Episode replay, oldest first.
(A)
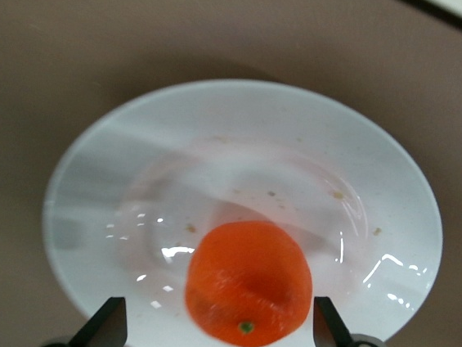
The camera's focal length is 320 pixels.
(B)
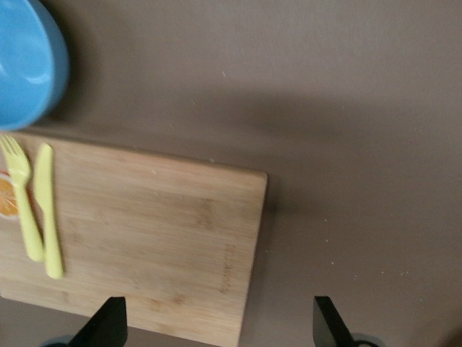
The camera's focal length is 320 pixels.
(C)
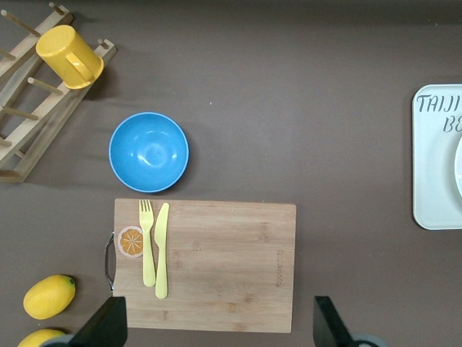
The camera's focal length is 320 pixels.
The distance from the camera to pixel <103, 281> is 59.4cm.
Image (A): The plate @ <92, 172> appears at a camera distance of 18.0cm.
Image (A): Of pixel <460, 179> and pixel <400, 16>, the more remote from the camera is pixel <460, 179>.
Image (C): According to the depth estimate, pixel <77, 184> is 59.8cm from the camera.
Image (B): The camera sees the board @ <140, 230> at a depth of 35.9cm.
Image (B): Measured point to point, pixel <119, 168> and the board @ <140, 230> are 7.4cm apart.
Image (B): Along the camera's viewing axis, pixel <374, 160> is 30.5cm out.
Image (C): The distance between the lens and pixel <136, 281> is 58.0cm.
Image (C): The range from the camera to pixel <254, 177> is 58.8cm.
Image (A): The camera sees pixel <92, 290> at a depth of 21.3cm.
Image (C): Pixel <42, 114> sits 53.5cm from the camera.
